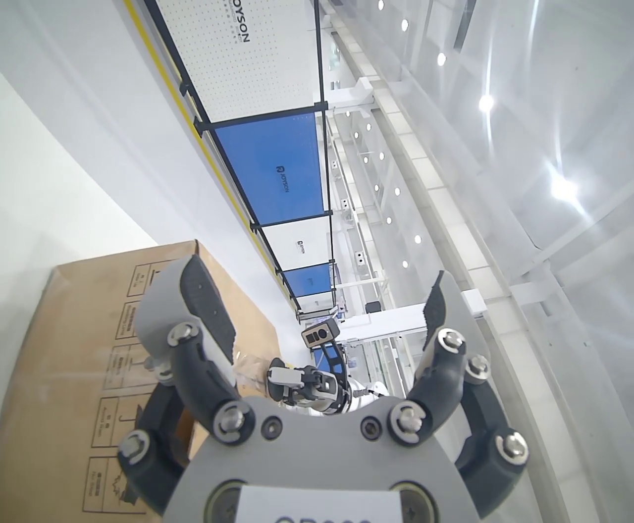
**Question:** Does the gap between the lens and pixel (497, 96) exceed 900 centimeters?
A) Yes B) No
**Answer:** B

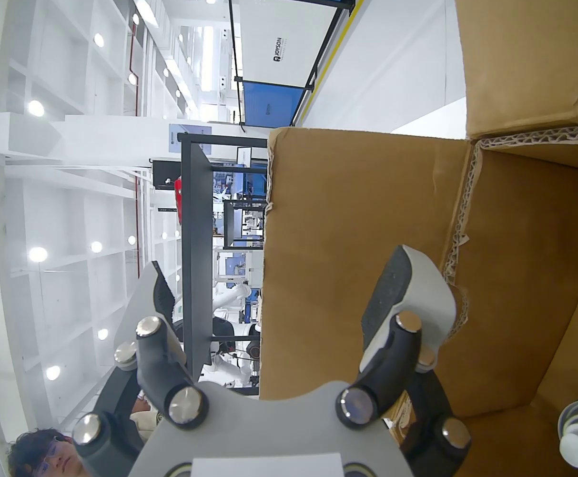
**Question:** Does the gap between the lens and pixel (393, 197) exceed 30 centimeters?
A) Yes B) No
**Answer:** B

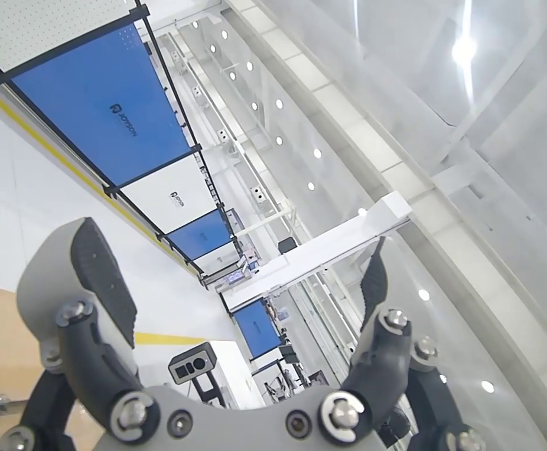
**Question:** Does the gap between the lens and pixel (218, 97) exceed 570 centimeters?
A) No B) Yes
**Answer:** B

